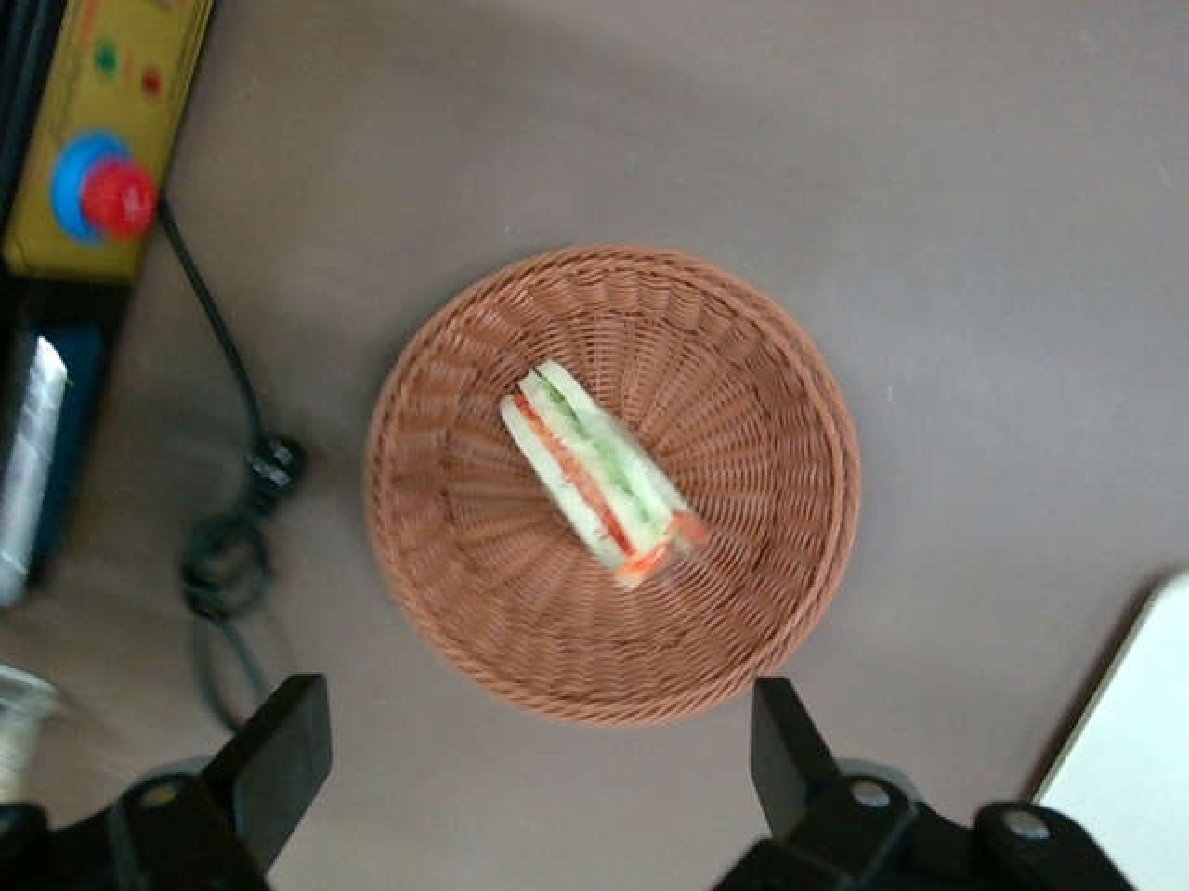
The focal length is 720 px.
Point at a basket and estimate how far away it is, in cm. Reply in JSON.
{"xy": [744, 362], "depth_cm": 44.5}
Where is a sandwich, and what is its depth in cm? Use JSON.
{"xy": [599, 470], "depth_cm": 38.4}
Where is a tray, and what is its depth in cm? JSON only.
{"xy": [1143, 745], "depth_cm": 49.3}
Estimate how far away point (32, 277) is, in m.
0.377
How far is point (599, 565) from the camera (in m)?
0.476
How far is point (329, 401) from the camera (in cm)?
47.8
